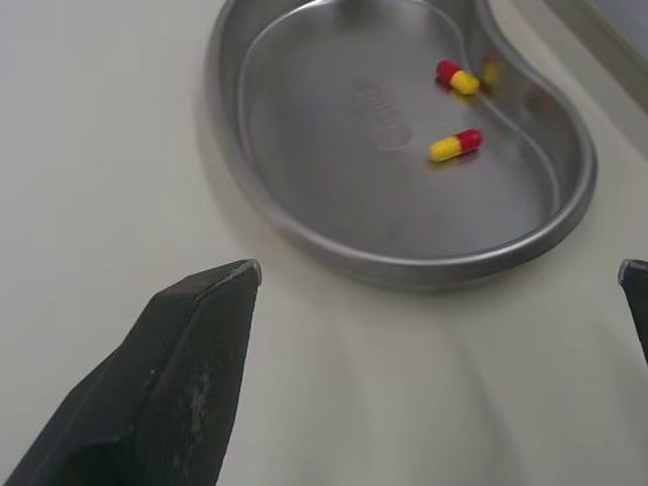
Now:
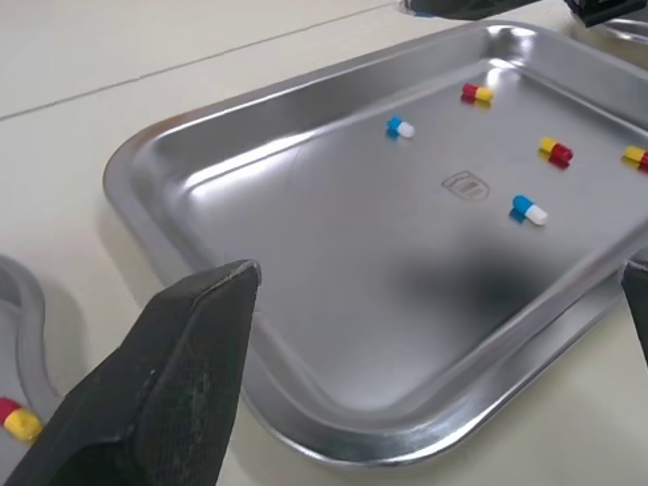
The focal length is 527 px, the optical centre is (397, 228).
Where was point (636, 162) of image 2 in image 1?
out of view
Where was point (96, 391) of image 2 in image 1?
on the gripper
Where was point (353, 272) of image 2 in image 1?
out of view
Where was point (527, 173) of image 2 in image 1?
out of view
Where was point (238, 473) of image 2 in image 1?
[637, 154]
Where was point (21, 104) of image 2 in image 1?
out of view
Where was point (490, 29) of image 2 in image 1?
out of view
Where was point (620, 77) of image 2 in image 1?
out of view
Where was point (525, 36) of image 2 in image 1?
out of view
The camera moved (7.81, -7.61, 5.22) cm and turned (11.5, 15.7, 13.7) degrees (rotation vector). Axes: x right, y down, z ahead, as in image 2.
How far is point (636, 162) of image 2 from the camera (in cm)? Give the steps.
Match in image 1: out of view, so can't triangulate
Estimated depth: about 30.1 cm
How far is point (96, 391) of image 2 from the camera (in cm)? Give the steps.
Match in image 1: it moves with the camera, so can't triangulate
Estimated depth: about 6.0 cm
